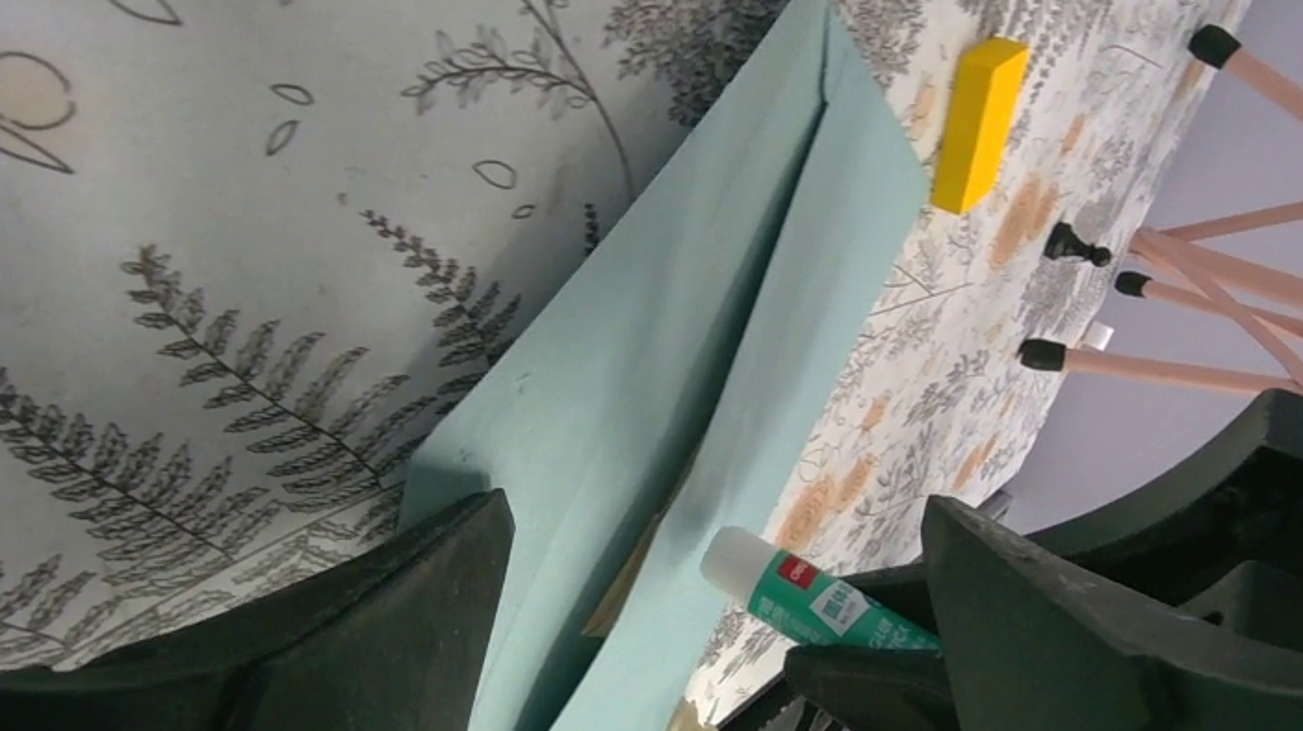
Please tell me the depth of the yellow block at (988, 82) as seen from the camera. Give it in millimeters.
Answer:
238 millimeters
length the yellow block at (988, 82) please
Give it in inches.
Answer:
2.1 inches
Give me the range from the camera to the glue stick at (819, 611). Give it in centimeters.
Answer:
19.6 centimeters
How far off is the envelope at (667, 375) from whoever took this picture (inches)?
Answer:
7.4 inches
